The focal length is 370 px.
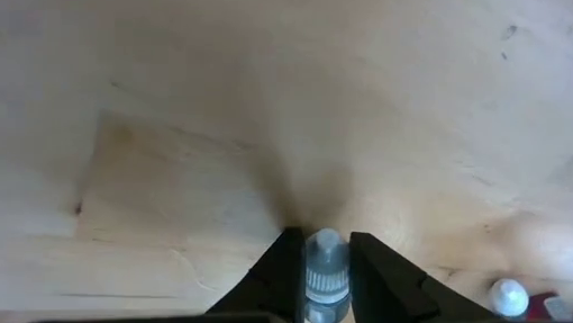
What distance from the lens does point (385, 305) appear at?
0.071 metres

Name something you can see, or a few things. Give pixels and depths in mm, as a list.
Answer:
- tiny white-capped dark vial (326, 278): 103 mm

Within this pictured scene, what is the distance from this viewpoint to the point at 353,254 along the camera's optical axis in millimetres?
93

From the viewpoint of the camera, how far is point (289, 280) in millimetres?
70

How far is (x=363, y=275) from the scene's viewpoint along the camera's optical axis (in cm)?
8.4

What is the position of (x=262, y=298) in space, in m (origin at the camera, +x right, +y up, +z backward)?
(-0.004, -0.024, -0.063)

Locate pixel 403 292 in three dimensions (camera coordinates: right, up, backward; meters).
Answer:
(0.022, -0.025, -0.066)

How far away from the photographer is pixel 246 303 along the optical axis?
61mm

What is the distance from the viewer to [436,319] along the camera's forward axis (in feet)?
0.187

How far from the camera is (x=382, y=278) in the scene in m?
0.072

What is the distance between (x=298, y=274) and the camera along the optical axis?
0.244ft
